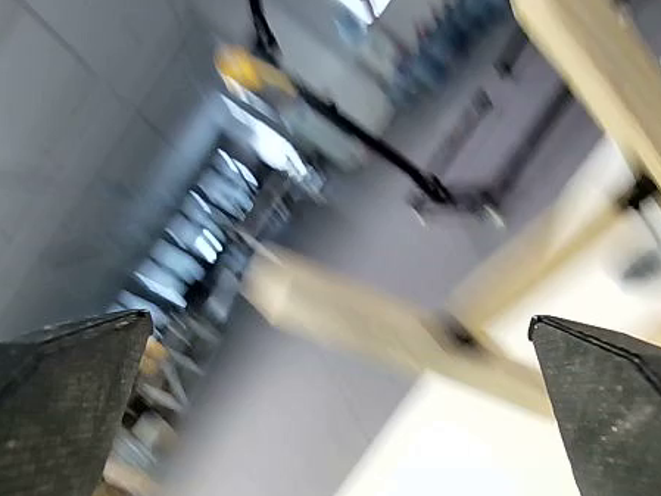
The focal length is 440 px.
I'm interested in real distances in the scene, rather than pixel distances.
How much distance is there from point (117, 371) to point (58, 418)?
1.6cm

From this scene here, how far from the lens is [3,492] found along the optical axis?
0.06 meters

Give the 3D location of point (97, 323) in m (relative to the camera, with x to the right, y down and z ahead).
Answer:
(-0.044, 0.014, 0.086)

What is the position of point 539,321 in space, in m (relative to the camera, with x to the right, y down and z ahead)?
(0.047, 0.017, 0.098)

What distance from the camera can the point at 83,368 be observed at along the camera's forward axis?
0.08 meters

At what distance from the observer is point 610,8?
0.567ft

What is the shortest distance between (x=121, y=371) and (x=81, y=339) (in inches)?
0.57

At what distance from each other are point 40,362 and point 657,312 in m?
0.36

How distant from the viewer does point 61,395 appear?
0.07m

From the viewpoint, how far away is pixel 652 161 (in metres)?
0.18

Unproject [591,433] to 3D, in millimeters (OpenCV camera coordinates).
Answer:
(46, 32, 74)

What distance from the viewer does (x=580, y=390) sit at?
7.8cm

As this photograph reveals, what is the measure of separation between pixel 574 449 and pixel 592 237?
0.510 ft

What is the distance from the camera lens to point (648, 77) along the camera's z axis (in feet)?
0.58

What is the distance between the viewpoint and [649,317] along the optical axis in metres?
0.31

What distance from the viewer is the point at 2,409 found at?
2.44 inches

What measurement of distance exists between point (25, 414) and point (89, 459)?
2.0 cm
